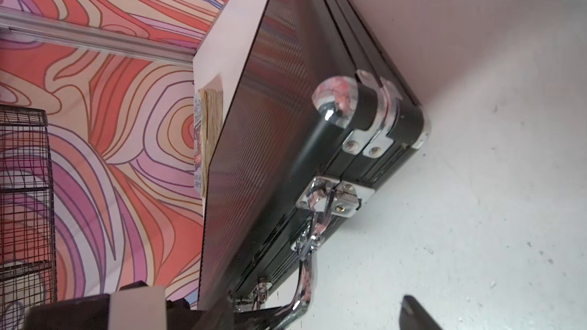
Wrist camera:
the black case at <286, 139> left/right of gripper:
left
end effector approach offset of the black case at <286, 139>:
3.1 in
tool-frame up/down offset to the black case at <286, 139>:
up by 1.1 in
